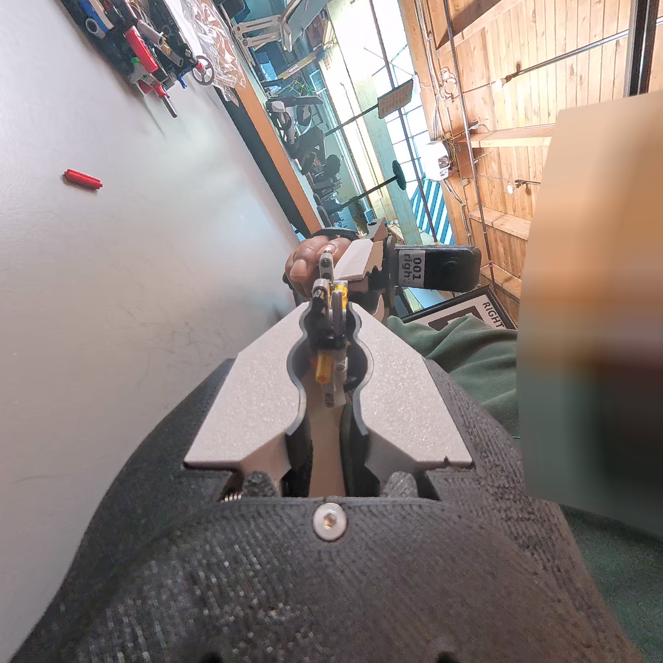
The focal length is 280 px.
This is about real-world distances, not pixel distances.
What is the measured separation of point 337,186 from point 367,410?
14.475ft

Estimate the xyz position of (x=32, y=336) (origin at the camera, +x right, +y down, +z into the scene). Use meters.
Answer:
(-0.095, 0.001, 0.088)

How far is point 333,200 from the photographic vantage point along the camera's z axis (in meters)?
4.14

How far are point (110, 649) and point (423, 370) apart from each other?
0.281ft

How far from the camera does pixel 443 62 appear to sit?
4101 millimetres

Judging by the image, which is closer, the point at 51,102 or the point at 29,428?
the point at 29,428

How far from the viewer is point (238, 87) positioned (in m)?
0.47

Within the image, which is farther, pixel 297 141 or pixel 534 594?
pixel 297 141

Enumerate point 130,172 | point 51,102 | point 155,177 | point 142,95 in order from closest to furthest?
1. point 51,102
2. point 130,172
3. point 155,177
4. point 142,95

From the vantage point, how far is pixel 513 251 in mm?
4653

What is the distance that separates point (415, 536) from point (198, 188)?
30.3cm

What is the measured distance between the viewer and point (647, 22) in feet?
5.64

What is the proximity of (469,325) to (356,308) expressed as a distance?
399 mm

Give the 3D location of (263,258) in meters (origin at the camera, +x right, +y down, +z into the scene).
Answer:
(-0.086, -0.094, 0.354)

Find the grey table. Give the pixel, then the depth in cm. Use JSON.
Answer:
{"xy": [107, 287], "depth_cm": 12.2}

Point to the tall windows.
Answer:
(396, 132)

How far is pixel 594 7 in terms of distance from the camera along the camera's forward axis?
2314 mm

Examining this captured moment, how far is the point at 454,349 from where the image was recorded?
0.42m

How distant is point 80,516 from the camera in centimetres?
8.0
